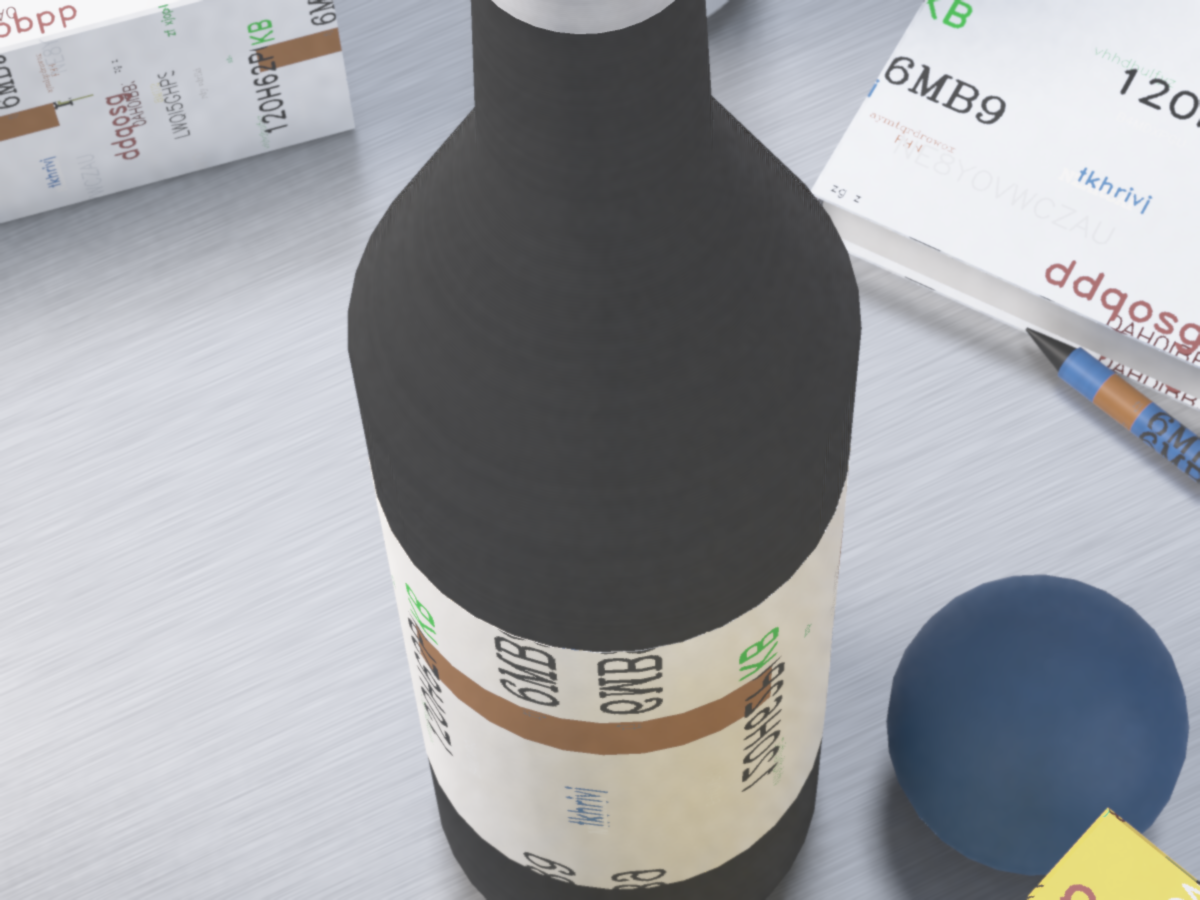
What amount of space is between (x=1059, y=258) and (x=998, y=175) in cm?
2.3

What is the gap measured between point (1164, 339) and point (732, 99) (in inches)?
4.45

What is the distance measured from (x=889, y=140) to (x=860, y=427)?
6.2 cm

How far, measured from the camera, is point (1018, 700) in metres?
0.599

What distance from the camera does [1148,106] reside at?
0.699m

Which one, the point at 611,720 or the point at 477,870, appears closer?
the point at 611,720

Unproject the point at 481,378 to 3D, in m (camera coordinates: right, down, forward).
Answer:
(-0.016, -0.010, 0.456)

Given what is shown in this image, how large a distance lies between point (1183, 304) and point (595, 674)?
0.708ft

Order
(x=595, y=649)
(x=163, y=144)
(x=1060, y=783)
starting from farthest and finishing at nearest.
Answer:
(x=163, y=144) > (x=1060, y=783) > (x=595, y=649)

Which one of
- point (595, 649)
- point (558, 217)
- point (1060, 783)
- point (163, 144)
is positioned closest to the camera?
point (558, 217)

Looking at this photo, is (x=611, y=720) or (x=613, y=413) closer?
(x=613, y=413)

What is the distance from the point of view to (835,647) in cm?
66.5

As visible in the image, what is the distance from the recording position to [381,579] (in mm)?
674

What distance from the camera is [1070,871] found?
1.538 ft

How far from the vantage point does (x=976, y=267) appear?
683 mm

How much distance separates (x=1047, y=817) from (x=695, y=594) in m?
0.139

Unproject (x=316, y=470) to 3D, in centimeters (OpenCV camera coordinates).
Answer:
(-5.9, 0.4, 68.5)

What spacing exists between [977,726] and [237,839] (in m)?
0.150

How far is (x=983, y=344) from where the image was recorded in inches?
27.35

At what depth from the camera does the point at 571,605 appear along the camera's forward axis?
48.8 centimetres

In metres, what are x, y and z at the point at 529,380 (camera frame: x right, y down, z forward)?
(-0.010, -0.010, 0.452)

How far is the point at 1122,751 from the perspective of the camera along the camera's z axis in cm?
60.0

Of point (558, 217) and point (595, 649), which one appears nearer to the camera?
point (558, 217)
